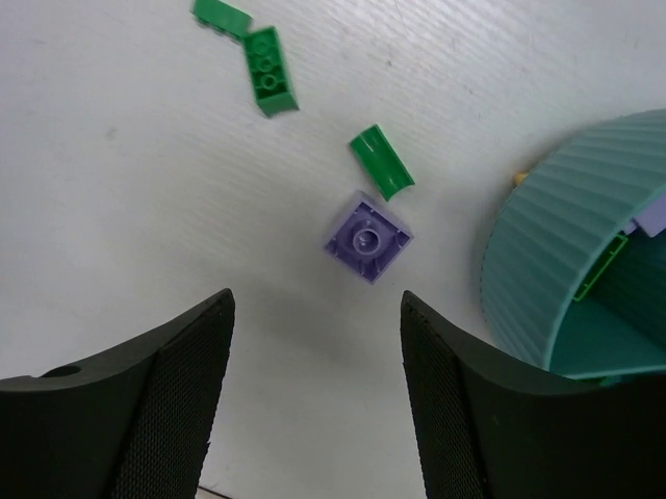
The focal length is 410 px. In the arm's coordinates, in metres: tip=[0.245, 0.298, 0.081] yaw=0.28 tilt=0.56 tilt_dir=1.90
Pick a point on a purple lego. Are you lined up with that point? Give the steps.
Purple lego: pixel (366, 239)
Spot straight below the gripper: (324, 256)
Gap right in the picture: about 0.021 m
Gap up in the picture: about 0.008 m
Picture right, in the arm's axes = (cos(yaw), sin(yaw)) = (cos(0.28), sin(0.28)) = (0.961, 0.276)
Picture up, in the arm's axes = (-sin(yaw), cos(yaw)) = (-0.276, 0.961)
Move = gap right * picture right + gap up * picture up = 0.021 * (0.961, 0.276) + 0.008 * (-0.276, 0.961) = (0.018, 0.013) m
Target = tip + move = (0.245, 0.298) + (0.018, 0.013) = (0.263, 0.311) m
Length of the move = sqrt(0.018^2 + 0.013^2) = 0.022 m
Lined up (within 0.02 m)? 0.022 >= 0.02, so no
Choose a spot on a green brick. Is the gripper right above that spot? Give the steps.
Green brick: pixel (269, 75)
Spot straight below the gripper: (324, 256)
Gap right in the picture: about -0.024 m
Gap up in the picture: about 0.081 m
Picture right, in the arm's axes = (cos(yaw), sin(yaw)) = (cos(0.28), sin(0.28)) = (0.961, 0.276)
Picture up, in the arm's axes = (-sin(yaw), cos(yaw)) = (-0.276, 0.961)
Move = gap right * picture right + gap up * picture up = -0.024 * (0.961, 0.276) + 0.081 * (-0.276, 0.961) = (-0.045, 0.071) m
Target = tip + move = (0.245, 0.298) + (-0.045, 0.071) = (0.200, 0.369) m
Length of the move = sqrt((-0.045)^2 + 0.071^2) = 0.084 m
Lined up (within 0.02 m)? 0.084 >= 0.02, so no
